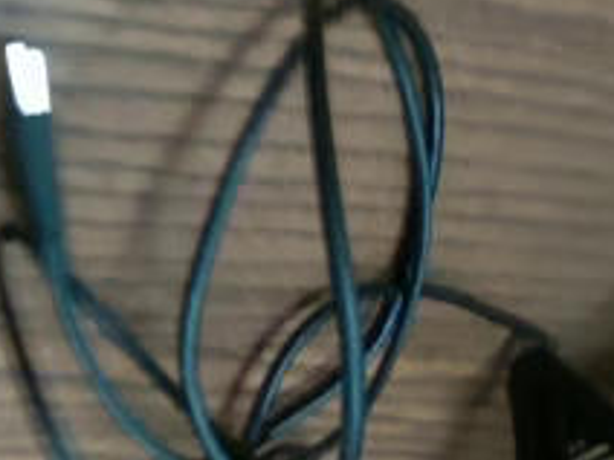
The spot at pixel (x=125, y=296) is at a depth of 0.232 metres.
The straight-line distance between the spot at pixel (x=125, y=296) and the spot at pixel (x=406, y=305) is 0.096 metres.
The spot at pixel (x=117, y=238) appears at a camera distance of 0.225 metres.
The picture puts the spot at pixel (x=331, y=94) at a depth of 0.248 metres.
